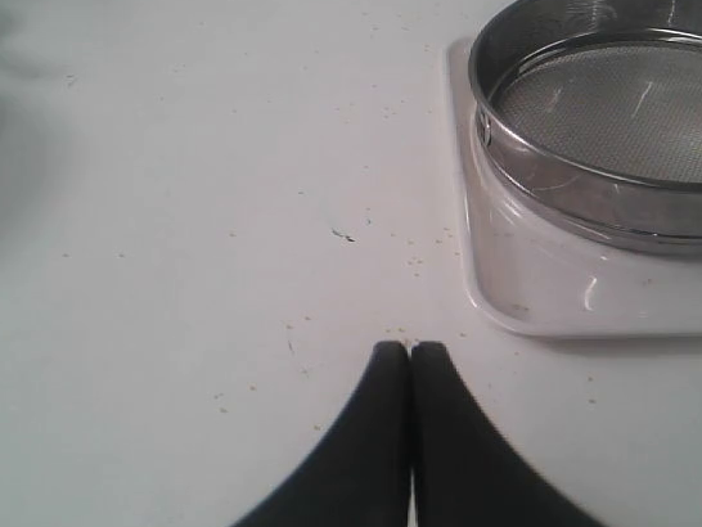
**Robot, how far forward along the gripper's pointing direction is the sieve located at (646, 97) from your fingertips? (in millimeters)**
around 292 mm

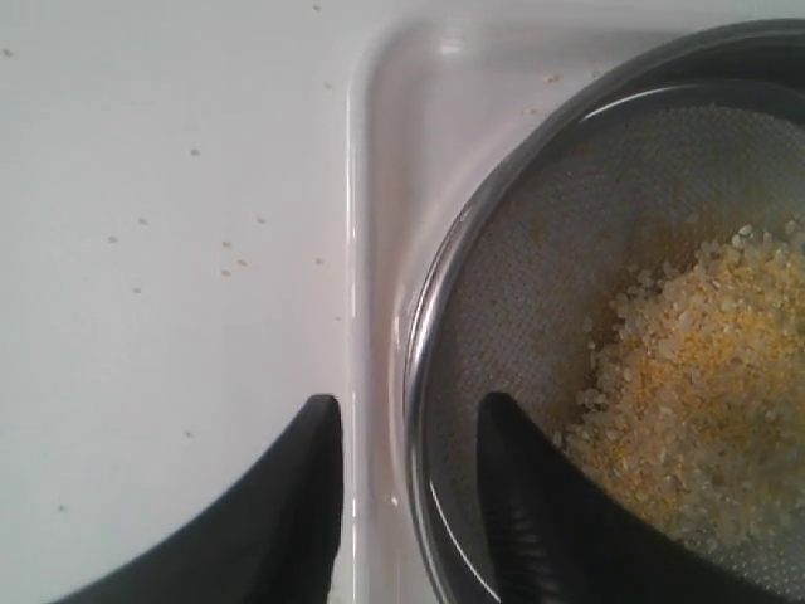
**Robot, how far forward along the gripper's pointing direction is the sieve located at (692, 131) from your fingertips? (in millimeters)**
around 108 mm

